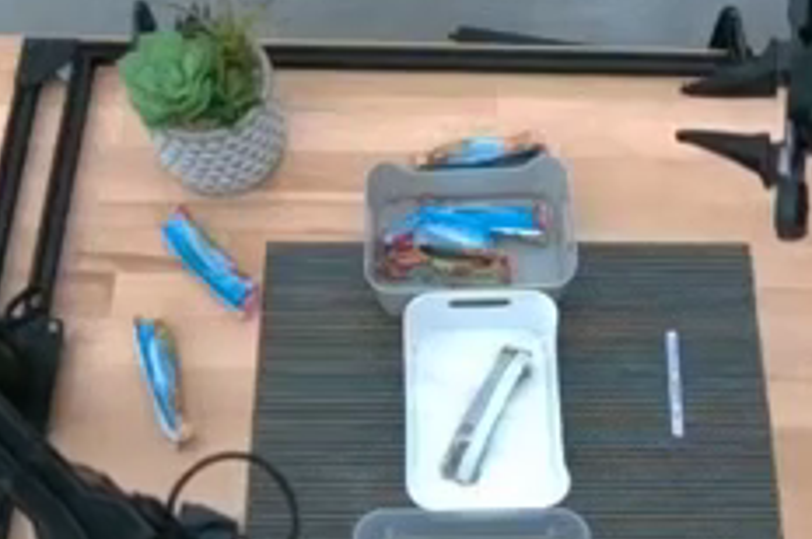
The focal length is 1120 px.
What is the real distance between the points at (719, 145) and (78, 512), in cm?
51.3
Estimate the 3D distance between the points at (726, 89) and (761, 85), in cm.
2.6
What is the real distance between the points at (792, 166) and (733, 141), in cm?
4.6
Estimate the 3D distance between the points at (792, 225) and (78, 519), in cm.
51.7
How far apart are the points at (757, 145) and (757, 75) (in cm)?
5.6
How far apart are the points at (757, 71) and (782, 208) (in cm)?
11.0
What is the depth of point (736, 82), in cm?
83.4
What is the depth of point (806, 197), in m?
0.79
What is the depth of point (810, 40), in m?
0.83
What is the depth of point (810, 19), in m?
0.81
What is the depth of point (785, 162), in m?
0.81
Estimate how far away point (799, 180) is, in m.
0.78
